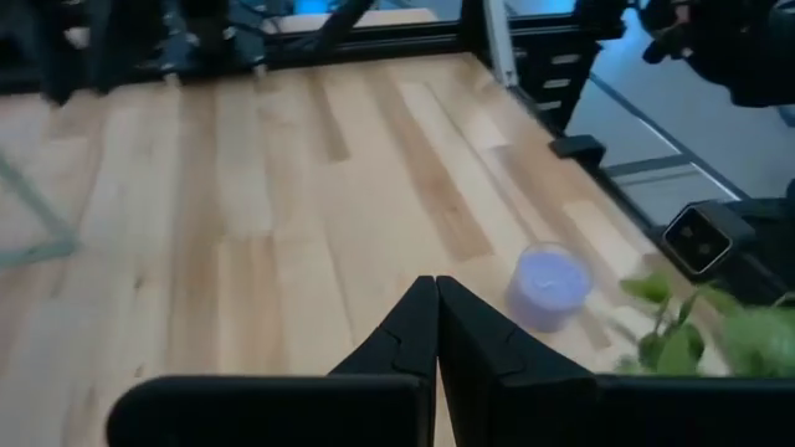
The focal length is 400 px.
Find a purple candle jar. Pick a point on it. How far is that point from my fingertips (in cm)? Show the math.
Where the fingertips would meet: at (437, 298), depth: about 11.0 cm
Purple candle jar: at (550, 281), depth: about 28.0 cm
Forward = object depth - fingertip depth = 28.0 - 11.0 = 17.0 cm
Right of the fingertips: about 9.5 cm
Down from the fingertips: about 1.8 cm
Distance = sqrt(forward^2 + right^2 + down^2) = sqrt(17.0^2 + 9.5^2 + 1.8^2) = 19.6 cm
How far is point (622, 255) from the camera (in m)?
0.346
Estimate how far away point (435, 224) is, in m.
0.361
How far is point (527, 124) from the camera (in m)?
0.483
